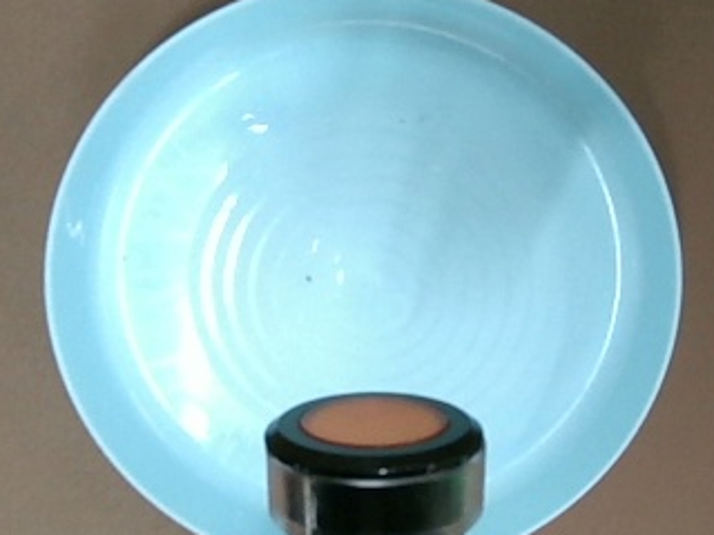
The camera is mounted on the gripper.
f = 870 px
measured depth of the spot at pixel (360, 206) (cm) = 26.0
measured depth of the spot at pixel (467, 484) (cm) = 13.3
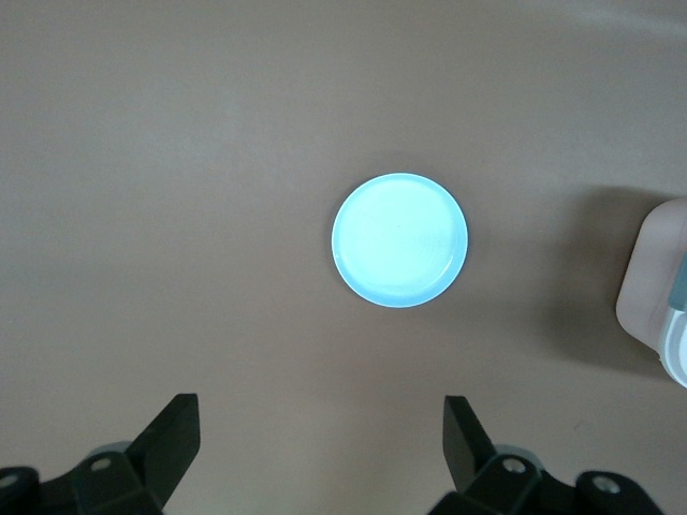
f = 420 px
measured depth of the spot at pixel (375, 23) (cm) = 53.9
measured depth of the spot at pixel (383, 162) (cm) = 56.9
